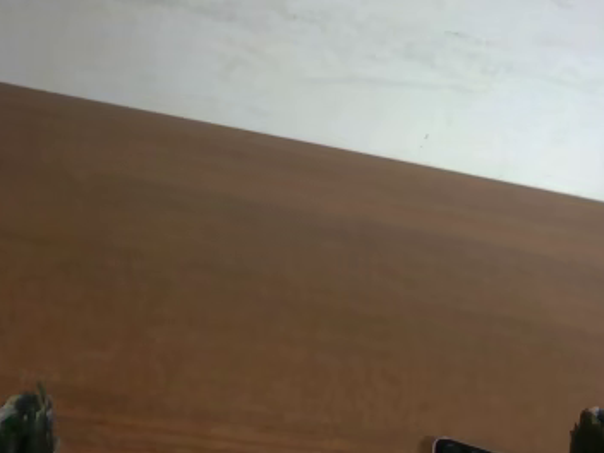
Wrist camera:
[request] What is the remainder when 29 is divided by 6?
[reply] The remainder is 5, because 6 multiplied by 4 is 24 and 29 minus 24 is 5.
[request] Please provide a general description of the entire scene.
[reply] A plain brown, wood-like surface fills most of the view, with a pale, slightly marked area beyond its slanted edge. Dark gripper tips are visible in the two lower corners, and part of a dark object with a light rim appears at the bottom edge. The rest of the brown surface is empty.
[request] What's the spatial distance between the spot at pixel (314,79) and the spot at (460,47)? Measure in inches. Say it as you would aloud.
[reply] Six inches
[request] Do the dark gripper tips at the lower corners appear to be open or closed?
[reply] Open, with the tips apart.
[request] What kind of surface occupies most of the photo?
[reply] A brown, wood-like surface.
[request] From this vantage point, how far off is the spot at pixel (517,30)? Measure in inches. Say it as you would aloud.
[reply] Twenty-two inches
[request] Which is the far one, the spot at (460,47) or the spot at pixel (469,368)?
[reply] The spot at (460,47)
